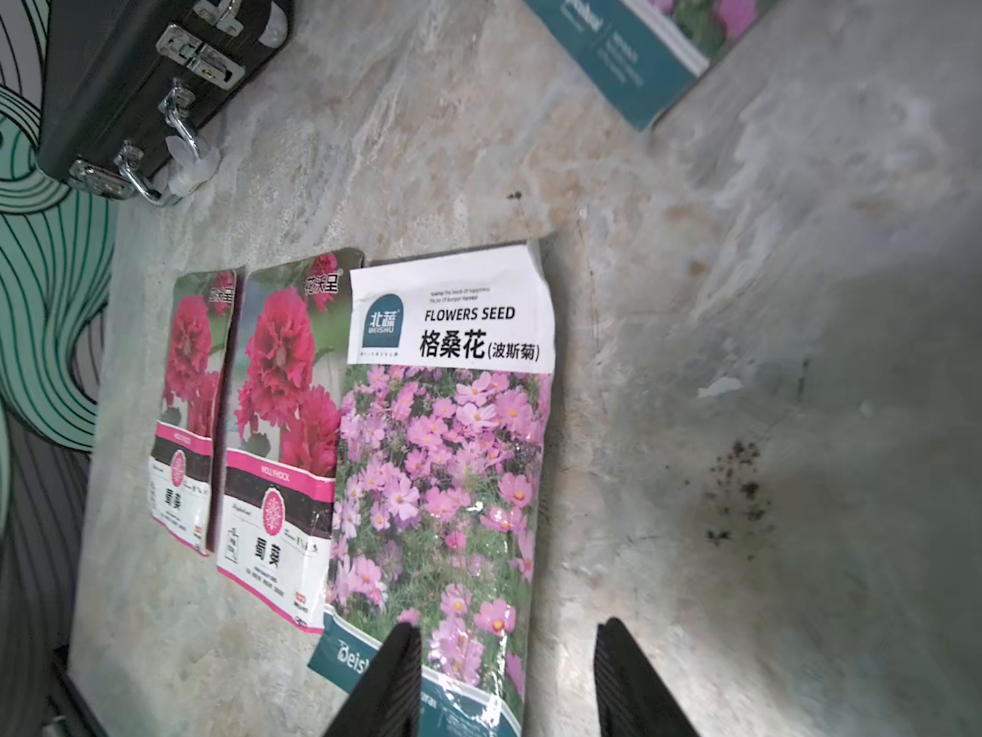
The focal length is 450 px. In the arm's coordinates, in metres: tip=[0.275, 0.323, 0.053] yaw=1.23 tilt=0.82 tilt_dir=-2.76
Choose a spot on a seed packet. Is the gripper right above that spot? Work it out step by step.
Seed packet: at (448, 376)
Spot straight below the gripper: (599, 584)
Error right in the image ≈ -0.056 m
Error up in the image ≈ 0.065 m
Image right, in the arm's axes = (cos(yaw), sin(yaw)) = (cos(1.23), sin(1.23)) = (0.334, 0.942)
Image up, in the arm's axes = (-sin(yaw), cos(yaw)) = (-0.942, 0.334)
Move = error right × image right + error up × image up = -0.056 × (0.334, 0.942) + 0.065 × (-0.942, 0.334) = (-0.080, -0.031) m
New position = tip + move = (0.275, 0.323) + (-0.080, -0.031) = (0.195, 0.292) m
Length of the move = √((-0.080)² + (-0.031)²) = 0.086 m
Lined up (within 0.02 m)? 0.086 ≥ 0.02, so no
